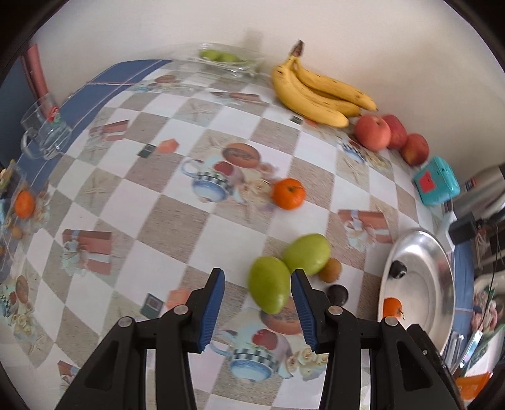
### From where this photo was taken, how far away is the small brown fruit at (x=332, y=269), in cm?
About 18.1 cm.

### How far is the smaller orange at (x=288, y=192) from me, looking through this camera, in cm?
About 20.1 cm.

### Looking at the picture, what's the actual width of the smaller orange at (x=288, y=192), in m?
Roughly 0.037 m.

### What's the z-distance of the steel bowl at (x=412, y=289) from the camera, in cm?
21.1 cm.

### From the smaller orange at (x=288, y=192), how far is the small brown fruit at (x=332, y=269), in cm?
approx 9.2 cm

